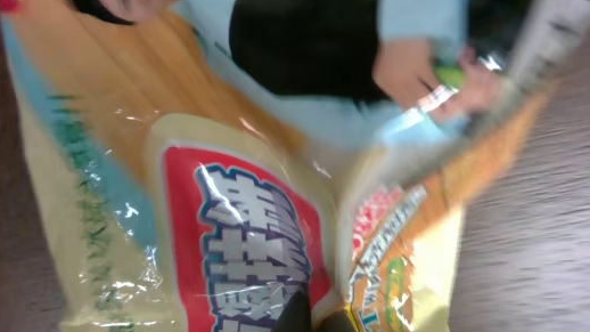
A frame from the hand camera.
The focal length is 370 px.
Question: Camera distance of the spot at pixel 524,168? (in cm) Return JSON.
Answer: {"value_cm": 10.8}

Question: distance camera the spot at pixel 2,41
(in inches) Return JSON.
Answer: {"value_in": 4.2}

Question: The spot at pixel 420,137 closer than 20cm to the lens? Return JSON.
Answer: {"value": true}

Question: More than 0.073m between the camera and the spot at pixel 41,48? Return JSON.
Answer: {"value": true}

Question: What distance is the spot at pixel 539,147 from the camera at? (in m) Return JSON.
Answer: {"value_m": 0.106}

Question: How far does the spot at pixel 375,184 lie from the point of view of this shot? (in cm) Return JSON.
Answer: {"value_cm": 10.9}

